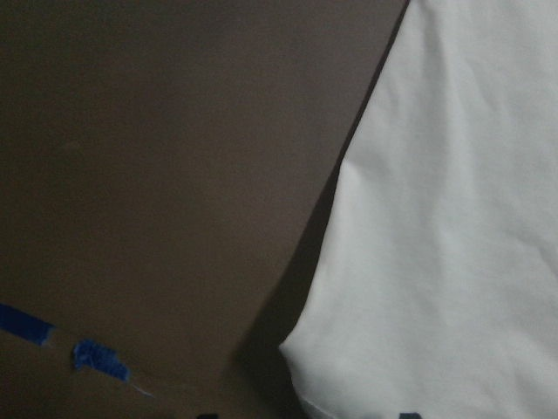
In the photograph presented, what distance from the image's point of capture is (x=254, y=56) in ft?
0.592

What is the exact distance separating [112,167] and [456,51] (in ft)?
0.530

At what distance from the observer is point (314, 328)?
0.568 ft

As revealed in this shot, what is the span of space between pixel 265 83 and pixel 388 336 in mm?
123

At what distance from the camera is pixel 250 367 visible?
173 mm

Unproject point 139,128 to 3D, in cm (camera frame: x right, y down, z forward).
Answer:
(-6.1, -3.6, 17.6)

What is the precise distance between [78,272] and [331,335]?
0.111 meters

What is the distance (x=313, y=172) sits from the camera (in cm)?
17.9

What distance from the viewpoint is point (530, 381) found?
0.175m

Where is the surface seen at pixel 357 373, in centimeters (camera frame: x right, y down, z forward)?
(3.3, 6.9, 17.3)

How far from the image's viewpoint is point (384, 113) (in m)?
0.181

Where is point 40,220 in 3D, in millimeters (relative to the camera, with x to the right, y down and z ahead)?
(-101, 4, 172)

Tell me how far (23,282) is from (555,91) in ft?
0.816

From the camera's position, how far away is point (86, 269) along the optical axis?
0.172 m

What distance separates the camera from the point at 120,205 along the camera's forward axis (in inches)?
6.85

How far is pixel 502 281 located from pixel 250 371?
0.116 m

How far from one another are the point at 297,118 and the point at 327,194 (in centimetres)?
3.6

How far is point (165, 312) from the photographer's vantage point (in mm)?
173
